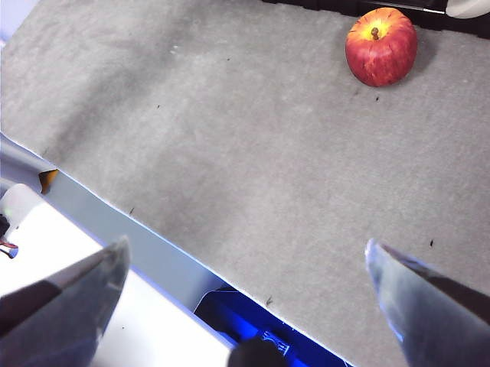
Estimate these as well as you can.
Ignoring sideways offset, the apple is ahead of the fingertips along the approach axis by 25.1 centimeters.
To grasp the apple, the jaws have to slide right.
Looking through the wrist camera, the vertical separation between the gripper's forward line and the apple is 8.1 centimeters up.
